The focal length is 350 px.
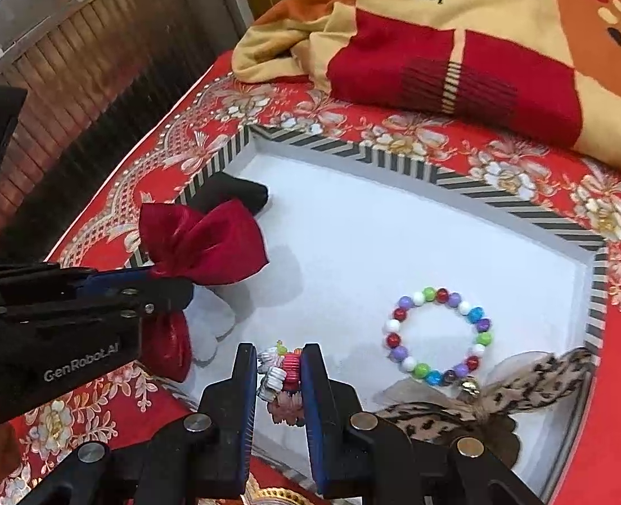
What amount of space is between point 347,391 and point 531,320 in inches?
7.10

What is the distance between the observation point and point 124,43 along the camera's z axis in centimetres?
42.5

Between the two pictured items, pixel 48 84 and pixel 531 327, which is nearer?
pixel 531 327

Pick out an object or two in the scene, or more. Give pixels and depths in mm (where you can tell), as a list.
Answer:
- red bow (206, 242): 191 mm
- small multicoloured bead bracelet (282, 374)

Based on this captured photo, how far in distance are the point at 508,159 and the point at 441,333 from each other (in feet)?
0.615

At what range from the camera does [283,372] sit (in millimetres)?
117

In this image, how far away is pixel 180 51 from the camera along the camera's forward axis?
20.95 inches

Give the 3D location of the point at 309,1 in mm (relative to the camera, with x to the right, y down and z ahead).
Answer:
(9, -324, 365)

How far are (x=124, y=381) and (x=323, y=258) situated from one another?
0.184 m

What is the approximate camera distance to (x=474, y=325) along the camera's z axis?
211 mm

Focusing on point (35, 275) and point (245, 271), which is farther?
point (245, 271)

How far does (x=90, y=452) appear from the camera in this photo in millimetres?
54

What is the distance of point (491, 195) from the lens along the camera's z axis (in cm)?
23.1

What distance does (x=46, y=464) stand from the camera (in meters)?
0.194

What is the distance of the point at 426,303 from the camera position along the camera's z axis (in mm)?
225

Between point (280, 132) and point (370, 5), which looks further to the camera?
point (370, 5)

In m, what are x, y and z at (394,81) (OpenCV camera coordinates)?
(0.088, -0.172, 0.315)

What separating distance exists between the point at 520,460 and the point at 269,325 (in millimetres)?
195
